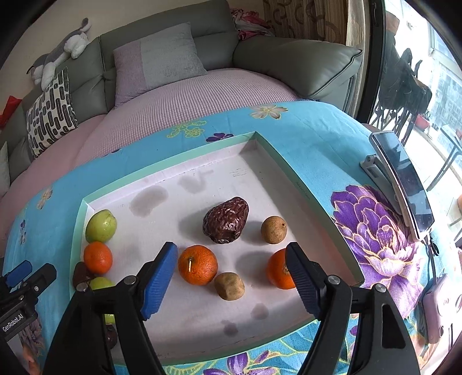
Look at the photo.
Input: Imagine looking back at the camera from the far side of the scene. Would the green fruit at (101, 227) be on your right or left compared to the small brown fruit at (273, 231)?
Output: right
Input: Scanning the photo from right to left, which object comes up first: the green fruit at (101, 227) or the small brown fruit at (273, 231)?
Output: the small brown fruit
